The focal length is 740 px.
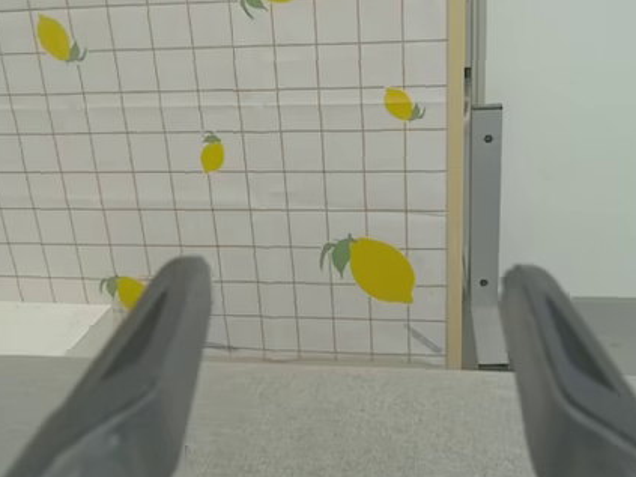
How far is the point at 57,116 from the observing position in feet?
3.05

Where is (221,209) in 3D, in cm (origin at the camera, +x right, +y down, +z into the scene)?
(-11.9, -3.7, 93.9)

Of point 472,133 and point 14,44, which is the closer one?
point 14,44

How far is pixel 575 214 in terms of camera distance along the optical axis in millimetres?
1059

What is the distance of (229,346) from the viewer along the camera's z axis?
3.321ft

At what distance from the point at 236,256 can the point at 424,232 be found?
0.794 feet

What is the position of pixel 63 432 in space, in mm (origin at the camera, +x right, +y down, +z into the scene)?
(-27, 21, 82)

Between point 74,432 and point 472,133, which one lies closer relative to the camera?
point 74,432

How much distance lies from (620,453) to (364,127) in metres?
0.80

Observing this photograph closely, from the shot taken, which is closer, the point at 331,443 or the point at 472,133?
the point at 331,443

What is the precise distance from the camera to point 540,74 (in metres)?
0.99

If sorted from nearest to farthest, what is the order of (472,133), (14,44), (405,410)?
(405,410), (14,44), (472,133)

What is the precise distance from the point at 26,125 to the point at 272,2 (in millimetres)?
358

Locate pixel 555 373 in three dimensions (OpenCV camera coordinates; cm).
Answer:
(2.9, 1.6, 8.9)

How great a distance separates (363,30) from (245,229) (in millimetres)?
287

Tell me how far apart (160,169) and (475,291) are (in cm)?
45.0

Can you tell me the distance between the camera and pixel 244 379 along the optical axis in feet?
1.46

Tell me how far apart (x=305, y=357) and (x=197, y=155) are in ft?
0.98

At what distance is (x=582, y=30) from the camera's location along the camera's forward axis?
3.167ft

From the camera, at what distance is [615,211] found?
1.05 metres

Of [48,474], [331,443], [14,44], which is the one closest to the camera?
[48,474]

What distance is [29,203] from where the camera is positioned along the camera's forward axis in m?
0.98

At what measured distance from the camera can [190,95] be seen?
889 millimetres
